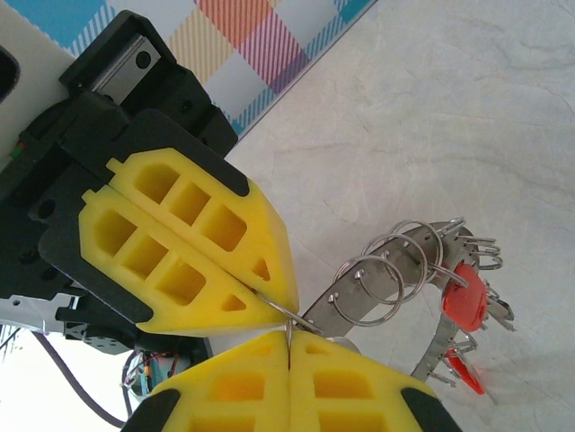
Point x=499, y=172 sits 0.307 meters from the camera.
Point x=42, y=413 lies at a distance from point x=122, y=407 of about 0.226 meters.
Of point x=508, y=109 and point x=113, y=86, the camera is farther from point x=508, y=109.
